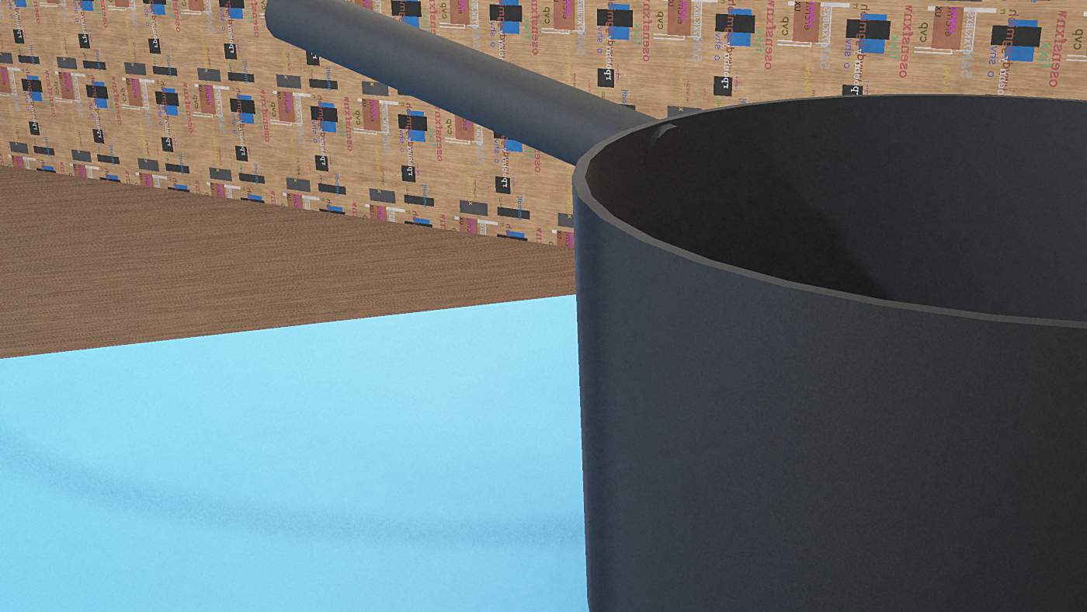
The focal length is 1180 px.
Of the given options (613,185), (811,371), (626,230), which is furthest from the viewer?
(613,185)

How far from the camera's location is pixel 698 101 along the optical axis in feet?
8.864

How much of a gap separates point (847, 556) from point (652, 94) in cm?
260.3

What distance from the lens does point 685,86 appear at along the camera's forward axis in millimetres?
2706

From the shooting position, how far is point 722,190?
355mm

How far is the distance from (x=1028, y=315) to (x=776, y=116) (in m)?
0.103

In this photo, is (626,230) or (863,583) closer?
(863,583)

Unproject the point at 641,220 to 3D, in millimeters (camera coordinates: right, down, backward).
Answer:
(27, -24, -332)

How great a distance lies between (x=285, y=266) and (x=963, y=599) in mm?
2774

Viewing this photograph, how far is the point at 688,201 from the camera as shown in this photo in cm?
34.8

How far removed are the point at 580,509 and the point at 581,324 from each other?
102 millimetres

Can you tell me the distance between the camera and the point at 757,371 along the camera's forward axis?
0.692ft

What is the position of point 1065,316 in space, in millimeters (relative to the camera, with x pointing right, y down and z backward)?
(162, 3, -367)

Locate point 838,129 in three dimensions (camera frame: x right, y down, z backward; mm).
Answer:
(91, -54, -365)

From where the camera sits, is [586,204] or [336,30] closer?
[586,204]

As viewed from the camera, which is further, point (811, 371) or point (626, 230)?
point (626, 230)

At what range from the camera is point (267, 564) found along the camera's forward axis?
334mm

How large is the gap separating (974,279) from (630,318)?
18.3cm

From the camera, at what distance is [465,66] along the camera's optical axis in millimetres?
368

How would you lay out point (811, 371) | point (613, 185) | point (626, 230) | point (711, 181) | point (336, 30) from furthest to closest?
point (336, 30) > point (711, 181) > point (613, 185) > point (626, 230) > point (811, 371)

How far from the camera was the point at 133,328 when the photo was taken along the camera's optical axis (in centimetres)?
251.2

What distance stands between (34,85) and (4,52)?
0.497 feet

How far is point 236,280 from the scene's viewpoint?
279.2 cm
